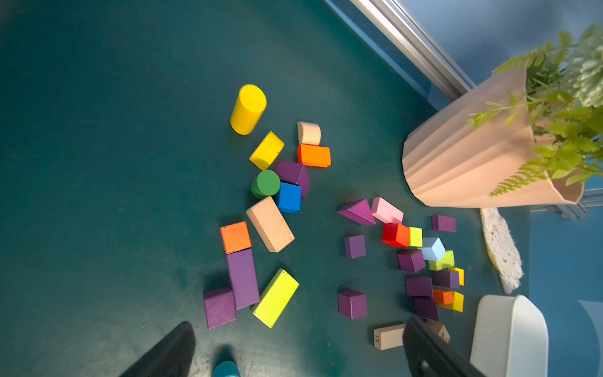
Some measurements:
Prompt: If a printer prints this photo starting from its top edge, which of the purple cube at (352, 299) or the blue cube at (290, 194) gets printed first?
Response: the blue cube

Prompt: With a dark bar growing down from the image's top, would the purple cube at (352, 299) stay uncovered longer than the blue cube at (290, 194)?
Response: yes

